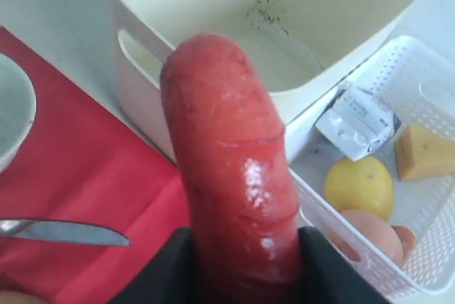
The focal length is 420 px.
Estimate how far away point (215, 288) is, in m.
0.084
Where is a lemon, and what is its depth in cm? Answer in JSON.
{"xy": [358, 187], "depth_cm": 34.2}
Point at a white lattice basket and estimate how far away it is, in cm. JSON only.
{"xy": [451, 175], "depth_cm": 43.6}
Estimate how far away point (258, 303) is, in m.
0.091
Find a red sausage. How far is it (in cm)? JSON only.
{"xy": [232, 175], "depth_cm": 9.0}
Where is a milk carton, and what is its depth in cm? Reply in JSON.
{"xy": [358, 122], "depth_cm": 33.9}
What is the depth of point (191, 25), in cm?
43.6
